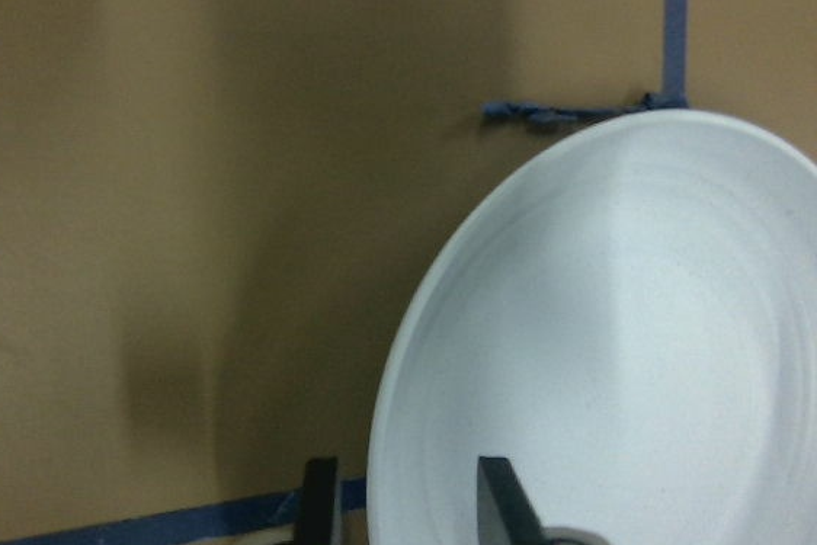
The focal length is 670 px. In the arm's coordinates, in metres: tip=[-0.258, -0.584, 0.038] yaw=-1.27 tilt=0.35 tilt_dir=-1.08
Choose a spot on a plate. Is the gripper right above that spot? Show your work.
Plate: pixel (608, 333)
Going straight down, the gripper lands at: (371, 465)
Gap right in the picture ≈ 0.086 m
Gap up in the picture ≈ 0.029 m
Picture right, in the arm's axes = (cos(yaw), sin(yaw)) = (cos(-1.27), sin(-1.27)) = (0.296, -0.955)
Picture up, in the arm's axes = (-sin(yaw), cos(yaw)) = (0.955, 0.296)
Move = gap right × picture right + gap up × picture up = 0.086 × (0.296, -0.955) + 0.029 × (0.955, 0.296) = (0.053, -0.074) m
Target = tip + move = (-0.258, -0.584) + (0.053, -0.074) = (-0.205, -0.658) m
Length of the move = √(0.053² + (-0.074)²) = 0.091 m
Lined up (within 0.02 m)? 0.091 ≥ 0.02, so no
